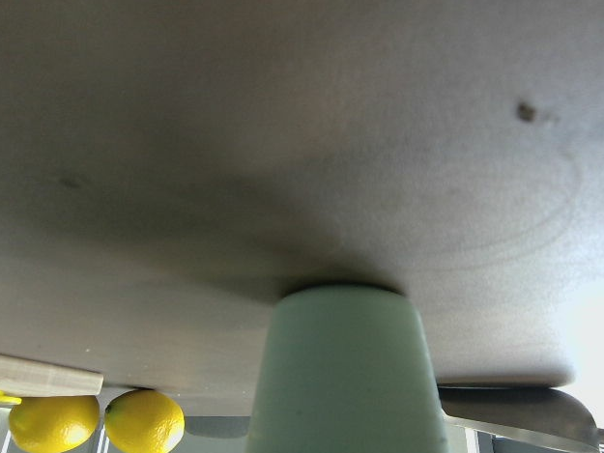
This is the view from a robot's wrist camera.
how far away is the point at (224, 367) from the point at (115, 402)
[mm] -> Looks like 190 mm.
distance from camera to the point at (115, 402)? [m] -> Its depth is about 0.454 m.
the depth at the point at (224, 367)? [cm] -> Maybe 33.6 cm.
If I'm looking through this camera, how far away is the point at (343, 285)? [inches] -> Estimated at 6.1 in.
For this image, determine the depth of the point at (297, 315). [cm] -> Somewhere near 15.2 cm.
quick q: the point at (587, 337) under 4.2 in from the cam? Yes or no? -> no
